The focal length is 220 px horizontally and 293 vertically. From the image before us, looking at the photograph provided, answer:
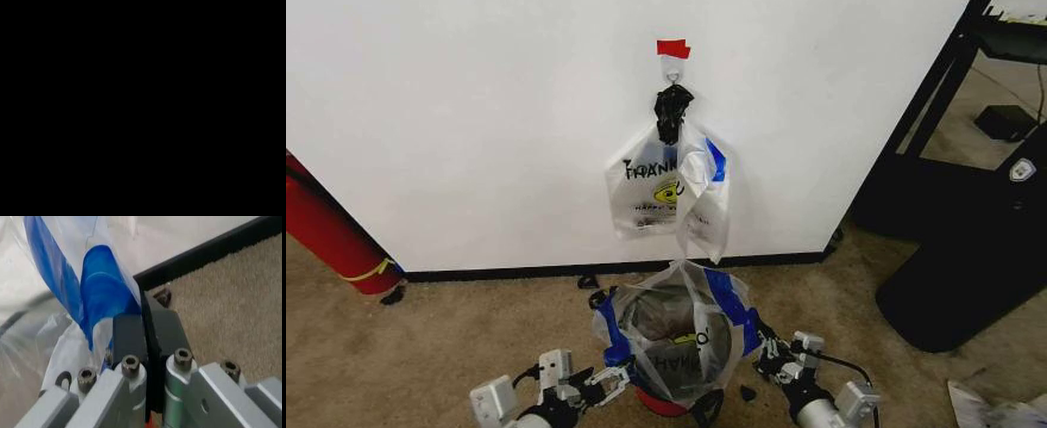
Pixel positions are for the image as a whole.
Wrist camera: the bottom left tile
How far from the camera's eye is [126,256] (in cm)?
51.8

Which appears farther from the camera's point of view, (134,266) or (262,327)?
(134,266)

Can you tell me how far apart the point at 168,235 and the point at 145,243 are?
0.053 meters

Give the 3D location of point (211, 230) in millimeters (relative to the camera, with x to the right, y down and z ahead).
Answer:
(157, -154, 494)

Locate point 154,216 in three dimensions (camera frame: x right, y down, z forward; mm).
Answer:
(28, -171, 464)

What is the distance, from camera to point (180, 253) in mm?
524

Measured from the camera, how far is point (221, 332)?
455 mm

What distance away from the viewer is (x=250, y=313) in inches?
17.71

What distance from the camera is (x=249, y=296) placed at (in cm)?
46.8

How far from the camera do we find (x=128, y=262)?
52.9 centimetres

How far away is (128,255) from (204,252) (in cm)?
18.1

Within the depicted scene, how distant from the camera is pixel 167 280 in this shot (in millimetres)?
562

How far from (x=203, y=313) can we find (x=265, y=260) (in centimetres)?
15.8

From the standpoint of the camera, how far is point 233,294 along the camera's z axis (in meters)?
0.484

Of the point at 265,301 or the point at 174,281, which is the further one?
the point at 174,281

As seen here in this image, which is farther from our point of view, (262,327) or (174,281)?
(174,281)

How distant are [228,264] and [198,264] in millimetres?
68

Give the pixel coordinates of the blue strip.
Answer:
(90,285)
